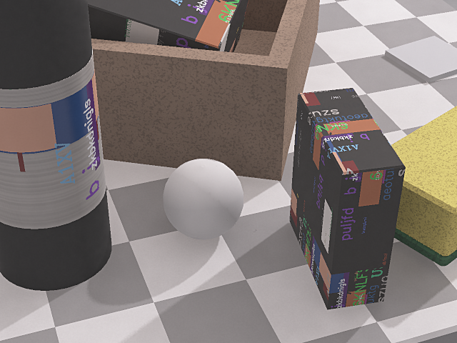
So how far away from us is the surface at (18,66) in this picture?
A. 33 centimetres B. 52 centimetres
A
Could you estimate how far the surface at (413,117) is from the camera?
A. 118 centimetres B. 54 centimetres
B
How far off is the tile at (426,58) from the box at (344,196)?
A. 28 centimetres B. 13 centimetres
A
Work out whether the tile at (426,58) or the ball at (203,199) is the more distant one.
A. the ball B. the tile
B
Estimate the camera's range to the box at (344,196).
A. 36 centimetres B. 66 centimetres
A
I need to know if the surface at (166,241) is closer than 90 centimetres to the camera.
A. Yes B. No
A
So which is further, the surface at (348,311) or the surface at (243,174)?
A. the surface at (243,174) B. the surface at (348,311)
A
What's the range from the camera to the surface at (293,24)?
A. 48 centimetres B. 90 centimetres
A
